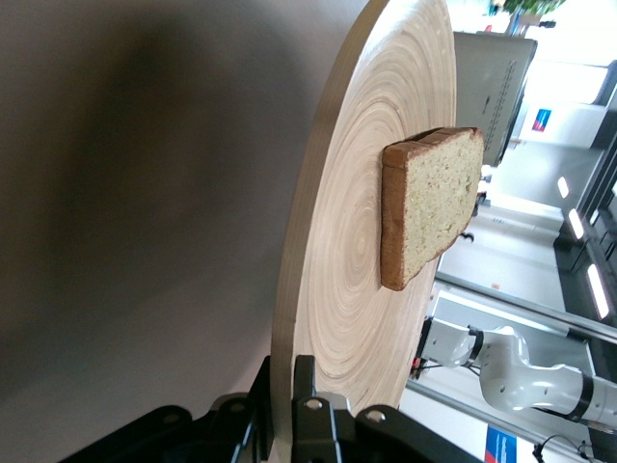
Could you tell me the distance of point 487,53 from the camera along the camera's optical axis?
694 mm

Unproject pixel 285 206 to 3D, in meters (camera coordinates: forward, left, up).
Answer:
(0.340, 0.023, 0.026)

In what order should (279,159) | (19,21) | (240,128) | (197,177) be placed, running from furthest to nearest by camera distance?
1. (279,159)
2. (240,128)
3. (197,177)
4. (19,21)

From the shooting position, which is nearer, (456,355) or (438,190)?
(438,190)

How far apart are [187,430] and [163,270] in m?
0.124

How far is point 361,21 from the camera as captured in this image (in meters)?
0.139

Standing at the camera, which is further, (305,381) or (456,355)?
(456,355)

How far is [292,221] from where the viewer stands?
4.77 inches

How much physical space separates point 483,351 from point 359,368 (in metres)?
0.805

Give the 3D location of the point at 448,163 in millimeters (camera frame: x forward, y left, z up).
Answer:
(253, -93, 49)

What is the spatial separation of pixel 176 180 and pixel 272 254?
0.149m

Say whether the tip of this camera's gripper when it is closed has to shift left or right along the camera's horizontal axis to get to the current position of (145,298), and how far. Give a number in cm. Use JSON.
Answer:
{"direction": "left", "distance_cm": 8.3}

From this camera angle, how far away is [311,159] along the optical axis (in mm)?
122

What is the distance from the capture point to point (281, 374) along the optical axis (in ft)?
0.413

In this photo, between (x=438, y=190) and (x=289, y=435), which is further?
(x=438, y=190)

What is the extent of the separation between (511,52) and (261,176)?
2.085 ft

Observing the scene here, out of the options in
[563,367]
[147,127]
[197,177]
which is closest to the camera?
[147,127]

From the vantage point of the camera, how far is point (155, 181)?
0.629 ft

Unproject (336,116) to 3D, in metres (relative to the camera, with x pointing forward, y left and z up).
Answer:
(0.124, -0.008, 0.040)

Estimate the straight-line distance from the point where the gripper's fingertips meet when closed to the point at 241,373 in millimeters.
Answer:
211

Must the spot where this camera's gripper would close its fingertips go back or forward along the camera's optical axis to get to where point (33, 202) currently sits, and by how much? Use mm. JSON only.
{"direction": "back", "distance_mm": 24}

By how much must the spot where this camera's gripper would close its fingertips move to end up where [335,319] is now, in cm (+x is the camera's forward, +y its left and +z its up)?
(3.8, -2.4, 1.7)

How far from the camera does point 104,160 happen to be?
0.162 m

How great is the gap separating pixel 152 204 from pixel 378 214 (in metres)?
0.127

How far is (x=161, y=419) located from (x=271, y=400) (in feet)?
0.121

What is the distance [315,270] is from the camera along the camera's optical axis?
17.2 centimetres

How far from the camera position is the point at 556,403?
2.786ft
